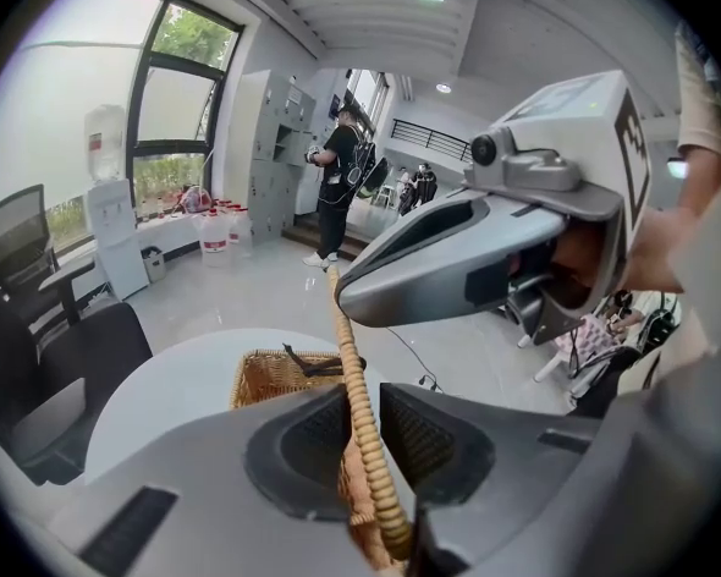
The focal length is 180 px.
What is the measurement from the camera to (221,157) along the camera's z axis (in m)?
1.476

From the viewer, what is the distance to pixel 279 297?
1.471 meters

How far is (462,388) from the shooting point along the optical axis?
109.6 cm

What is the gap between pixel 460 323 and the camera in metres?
1.767

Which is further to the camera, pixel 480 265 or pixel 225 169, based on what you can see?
pixel 225 169

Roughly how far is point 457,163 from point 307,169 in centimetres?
632.4

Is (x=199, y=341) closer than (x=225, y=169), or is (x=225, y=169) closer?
(x=199, y=341)

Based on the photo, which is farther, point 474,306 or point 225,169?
point 225,169

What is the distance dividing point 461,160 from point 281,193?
6931 millimetres

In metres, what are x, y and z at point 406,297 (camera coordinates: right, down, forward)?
(0.024, 0.005, 0.095)

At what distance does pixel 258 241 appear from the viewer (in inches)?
79.85

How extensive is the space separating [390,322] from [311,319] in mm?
1352

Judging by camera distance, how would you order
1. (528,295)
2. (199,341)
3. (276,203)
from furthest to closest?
(276,203)
(199,341)
(528,295)

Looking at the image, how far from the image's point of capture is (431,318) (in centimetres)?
9.7

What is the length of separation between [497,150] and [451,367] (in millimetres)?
1476

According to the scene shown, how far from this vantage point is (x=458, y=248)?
86 mm

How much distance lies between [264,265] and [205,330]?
93.6cm

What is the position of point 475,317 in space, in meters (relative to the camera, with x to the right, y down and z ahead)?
(1.371, 0.339, 1.949)

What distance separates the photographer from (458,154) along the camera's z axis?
5.483 meters

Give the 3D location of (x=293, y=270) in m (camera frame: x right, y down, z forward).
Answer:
(-0.697, -0.187, 1.856)

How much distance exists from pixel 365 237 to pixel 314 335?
6.063 ft

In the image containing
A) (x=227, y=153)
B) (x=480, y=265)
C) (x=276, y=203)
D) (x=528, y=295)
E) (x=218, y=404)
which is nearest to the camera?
(x=480, y=265)

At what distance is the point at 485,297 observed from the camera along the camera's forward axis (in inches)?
3.43
